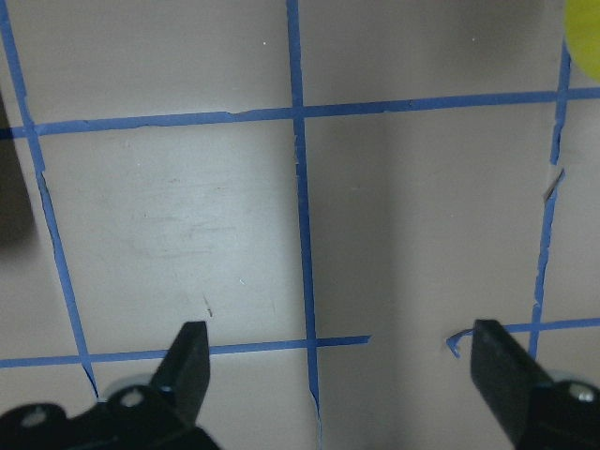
Q: Find the depth of the spot at (x=176, y=42). I need it in cm. Number only.
A: 36.6
Q: i need the depth for the spot at (x=525, y=121)
I need it in cm. Number only.
A: 39.4
Q: The spot at (x=330, y=265) is how far from the camera, in cm? Number only.
A: 43.2
Q: What is the direct line distance between the spot at (x=525, y=121) and the spot at (x=176, y=42), in cm? Number only.
A: 31.2
Q: distance from camera to the spot at (x=347, y=75), in cm? Number only.
A: 37.8
